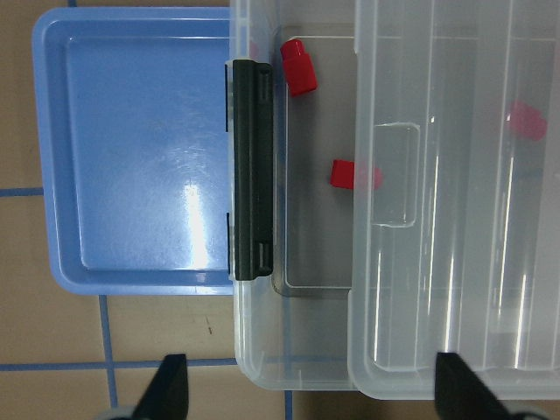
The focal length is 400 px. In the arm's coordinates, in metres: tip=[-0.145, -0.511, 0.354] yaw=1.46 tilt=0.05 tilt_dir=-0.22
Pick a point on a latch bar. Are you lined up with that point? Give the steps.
Latch bar: pixel (251, 166)
Going straight down, the gripper lands at: (293, 215)
Gap right in the image: about -0.039 m
Gap up in the image: about 0.067 m
Image right, in the arm's axes = (cos(yaw), sin(yaw)) = (cos(1.46), sin(1.46)) = (0.111, 0.994)
Image up, in the arm's axes = (-sin(yaw), cos(yaw)) = (-0.994, 0.111)
Move = gap right * image right + gap up * image up = -0.039 * (0.111, 0.994) + 0.067 * (-0.994, 0.111) = (-0.071, -0.031) m
Target = tip + move = (-0.145, -0.511) + (-0.071, -0.031) = (-0.216, -0.542) m
Distance to move = sqrt((-0.071)^2 + (-0.031)^2) = 0.077 m
Lined up (within 0.02 m)? 0.077 >= 0.02, so no
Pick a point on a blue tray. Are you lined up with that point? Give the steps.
Blue tray: pixel (132, 157)
Going straight down, the gripper lands at: (293, 215)
Gap right in the image: about -0.198 m
Gap up in the image: about 0.072 m
Image right, in the arm's axes = (cos(yaw), sin(yaw)) = (cos(1.46), sin(1.46)) = (0.111, 0.994)
Image up, in the arm's axes = (-sin(yaw), cos(yaw)) = (-0.994, 0.111)
Move = gap right * image right + gap up * image up = -0.198 * (0.111, 0.994) + 0.072 * (-0.994, 0.111) = (-0.094, -0.189) m
Target = tip + move = (-0.145, -0.511) + (-0.094, -0.189) = (-0.239, -0.700) m
Distance to move = sqrt((-0.094)^2 + (-0.189)^2) = 0.211 m
Lined up (within 0.02 m)? 0.211 >= 0.02, so no
